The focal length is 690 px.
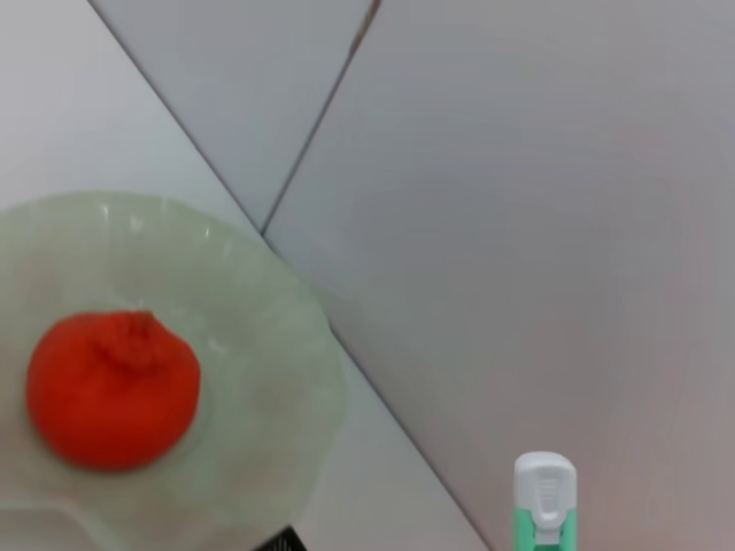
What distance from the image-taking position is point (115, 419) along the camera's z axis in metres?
0.34

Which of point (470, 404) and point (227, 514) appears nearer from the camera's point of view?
point (227, 514)

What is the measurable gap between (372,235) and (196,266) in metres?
0.11

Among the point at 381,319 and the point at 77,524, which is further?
the point at 381,319

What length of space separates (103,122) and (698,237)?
0.42 meters

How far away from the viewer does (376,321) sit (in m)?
0.47

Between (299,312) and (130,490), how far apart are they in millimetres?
137

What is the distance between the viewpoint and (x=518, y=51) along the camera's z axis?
1.167 feet

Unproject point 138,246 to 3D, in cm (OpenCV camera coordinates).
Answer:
(-14.2, -1.9, 42.0)

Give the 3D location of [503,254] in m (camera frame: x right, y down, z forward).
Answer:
(0.072, -0.013, 0.390)

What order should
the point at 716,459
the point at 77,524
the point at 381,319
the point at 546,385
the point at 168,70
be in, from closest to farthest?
1. the point at 77,524
2. the point at 716,459
3. the point at 546,385
4. the point at 381,319
5. the point at 168,70

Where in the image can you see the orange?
[113, 389]

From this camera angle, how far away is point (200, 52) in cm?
53.4

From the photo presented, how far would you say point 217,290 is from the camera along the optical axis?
0.44 metres

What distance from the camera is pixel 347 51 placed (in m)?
0.43

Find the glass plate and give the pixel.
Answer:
(288,380)

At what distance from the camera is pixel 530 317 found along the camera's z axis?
38.8cm

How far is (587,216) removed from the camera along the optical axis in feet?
1.16

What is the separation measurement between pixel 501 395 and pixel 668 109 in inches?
7.30
